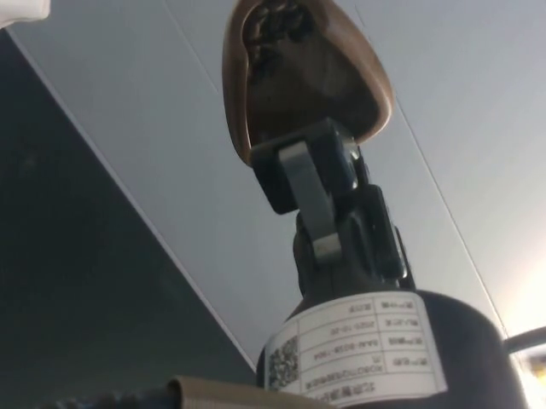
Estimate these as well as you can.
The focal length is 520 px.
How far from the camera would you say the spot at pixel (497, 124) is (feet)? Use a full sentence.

From the look of it, the spot at pixel (497, 124) is 4.7 feet from the camera.

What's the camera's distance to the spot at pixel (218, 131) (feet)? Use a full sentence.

Seen from the camera, the spot at pixel (218, 131) lies at a depth of 5.0 feet.

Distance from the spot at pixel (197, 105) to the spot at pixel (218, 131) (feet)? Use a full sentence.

The 3D distance between the spot at pixel (218, 131) and the spot at pixel (197, 105) comes to 0.3 feet.

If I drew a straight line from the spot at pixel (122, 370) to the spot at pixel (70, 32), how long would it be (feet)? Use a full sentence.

Between the spot at pixel (122, 370) and the spot at pixel (70, 32), the distance is 3.1 feet.

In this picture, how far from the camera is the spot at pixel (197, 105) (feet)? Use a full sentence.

The spot at pixel (197, 105) has a depth from the camera of 4.9 feet.

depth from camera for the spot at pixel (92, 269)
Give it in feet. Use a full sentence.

The spot at pixel (92, 269) sits 4.9 feet from the camera.

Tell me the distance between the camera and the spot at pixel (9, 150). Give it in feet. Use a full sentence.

In this image, the depth of the spot at pixel (9, 150) is roughly 4.4 feet.

